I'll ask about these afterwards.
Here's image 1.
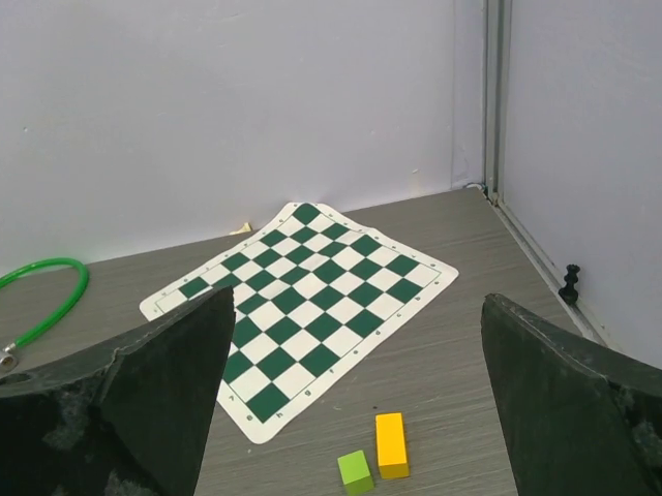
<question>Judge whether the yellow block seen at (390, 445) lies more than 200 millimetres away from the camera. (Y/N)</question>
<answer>Y.</answer>
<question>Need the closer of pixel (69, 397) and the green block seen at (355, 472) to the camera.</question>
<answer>Pixel (69, 397).</answer>
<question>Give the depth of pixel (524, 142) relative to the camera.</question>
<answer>634 millimetres.</answer>
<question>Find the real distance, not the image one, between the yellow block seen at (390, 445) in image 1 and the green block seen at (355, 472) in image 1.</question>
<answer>38 millimetres.</answer>
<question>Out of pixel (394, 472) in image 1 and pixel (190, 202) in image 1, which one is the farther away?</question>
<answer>Pixel (190, 202) in image 1.</answer>
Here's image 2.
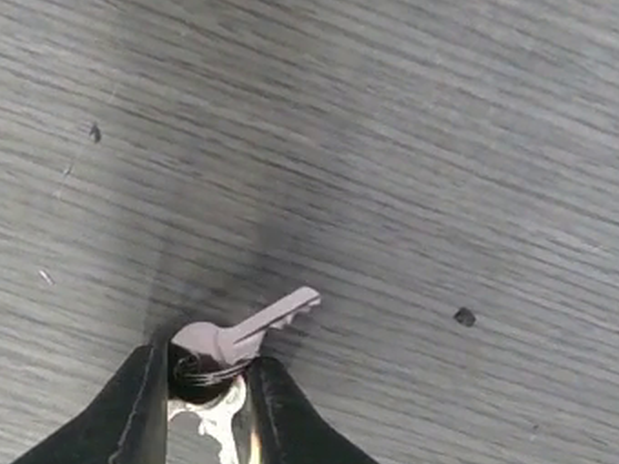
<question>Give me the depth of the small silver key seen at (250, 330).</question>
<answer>143 millimetres.</answer>
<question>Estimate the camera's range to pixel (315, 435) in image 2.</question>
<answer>100 millimetres.</answer>
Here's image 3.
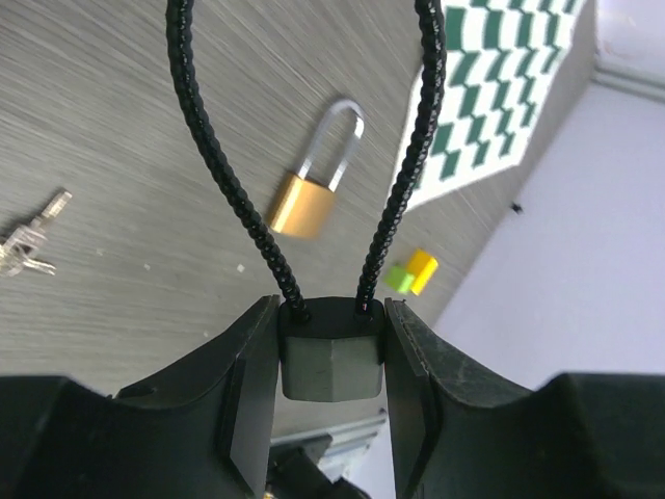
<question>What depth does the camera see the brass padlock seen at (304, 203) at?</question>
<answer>351 millimetres.</answer>
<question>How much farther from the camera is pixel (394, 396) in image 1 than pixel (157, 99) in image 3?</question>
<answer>223 millimetres.</answer>
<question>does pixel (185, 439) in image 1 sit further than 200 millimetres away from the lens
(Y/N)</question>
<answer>N.</answer>
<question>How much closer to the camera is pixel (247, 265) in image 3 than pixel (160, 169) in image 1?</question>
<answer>377 millimetres.</answer>
